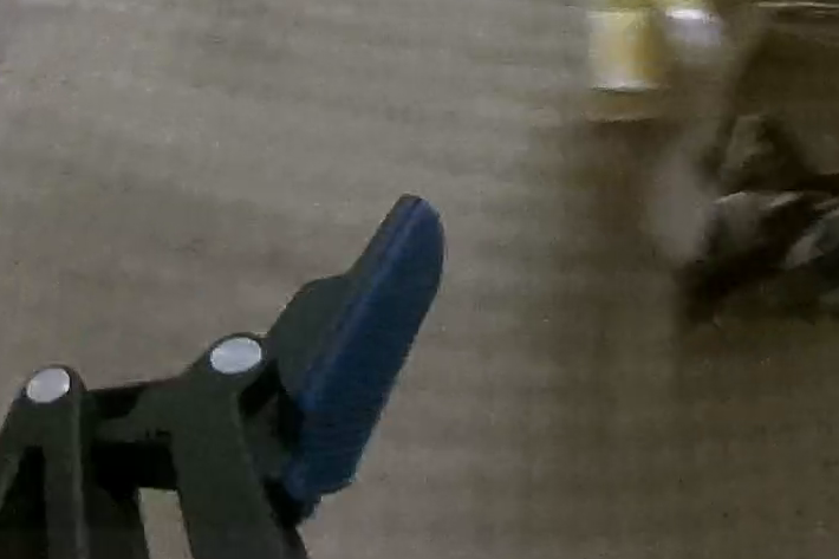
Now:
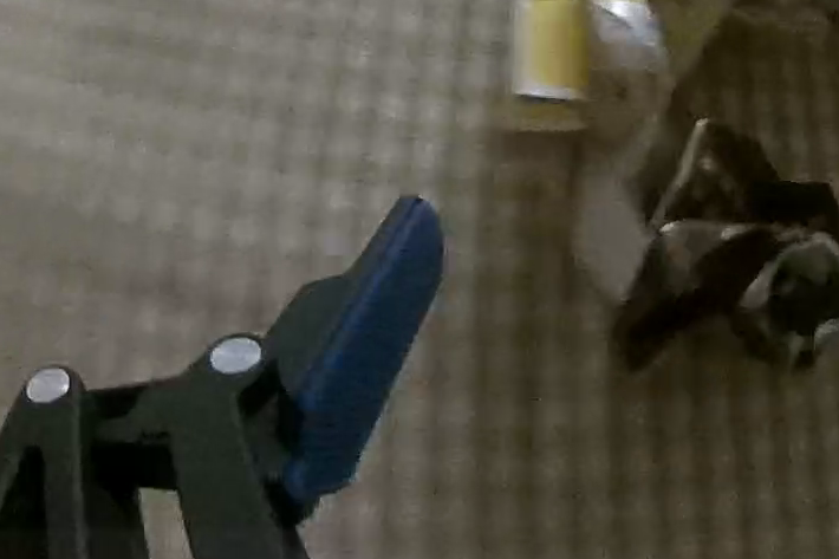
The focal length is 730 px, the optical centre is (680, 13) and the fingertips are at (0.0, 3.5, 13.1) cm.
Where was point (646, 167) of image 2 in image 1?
[711, 148]
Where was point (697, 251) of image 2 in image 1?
[748, 219]
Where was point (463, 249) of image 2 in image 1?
[541, 226]
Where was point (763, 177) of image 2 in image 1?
[798, 166]
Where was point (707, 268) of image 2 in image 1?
[756, 234]
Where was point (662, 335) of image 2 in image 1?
[719, 295]
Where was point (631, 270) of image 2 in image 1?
[693, 237]
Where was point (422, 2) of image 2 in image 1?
[496, 18]
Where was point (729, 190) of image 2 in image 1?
[774, 170]
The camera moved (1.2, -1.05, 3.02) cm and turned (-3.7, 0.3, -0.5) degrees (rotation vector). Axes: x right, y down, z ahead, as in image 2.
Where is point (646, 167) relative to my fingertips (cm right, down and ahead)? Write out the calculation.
Same point in image 1: (711, 148)
Lens distortion: small
Corrected for the turn = (711, 148) rotated by (3.7, -0.3, 0.5) degrees = (706, 100)
Disparity in y = 100 − 167 = -67 px
Pixels from centre = 100 − 13 = 87 px
Depth = (focal length × move down − pixels from centre × move ahead) / disparity = (730 × (-1.05) − 87 × 3.02) / (-67) = (-766.5 − 262.74) / (-67) = -1029.24 / (-67) = 15.4 cm
Right of the camera = (x − centre x) × depth / focal length = (646 − 680) × 15.4 / 730 = -0.7 cm
Down from the camera = (y − centre y) × depth / focal length = (167 − 13) × 15.4 / 730 = 3.2 cm
From the fingertips = (right, down, depth) − fingertips = (-0.7, 3.2, 15.4) − (0.0, 3.5, 13.1) = (-0.7, -0.3, 2.3) cm
Would the fingertips close on that exact spot? no
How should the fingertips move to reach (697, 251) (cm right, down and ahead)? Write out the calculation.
Same point in image 1: (748, 219)
Lens distortion: small
Corrected for the turn = (748, 219) rotated by (3.7, -0.3, 0.5) degrees = (742, 169)
Disparity in y = 169 − 251 = -82 px
Pixels from centre = 169 − 13 = 156 px
Depth = (focal length × move down − pixels from centre × move ahead) / disparity = (730 × (-1.05) − 156 × 3.02) / (-82) = (-766.5 − 471.12) / (-82) = -1237.62 / (-82) = 15.1 cm
Right of the camera ≈ 0.4 cm
Down from the camera ≈ 5.1 cm
From the fingertips = (right, down, depth) − fingertips = (0.4, 5.1, 15.1) − (0.0, 3.5, 13.1) = (0.4, 1.6, 2.0) cm
Would the fingertips close on that exact spot? no
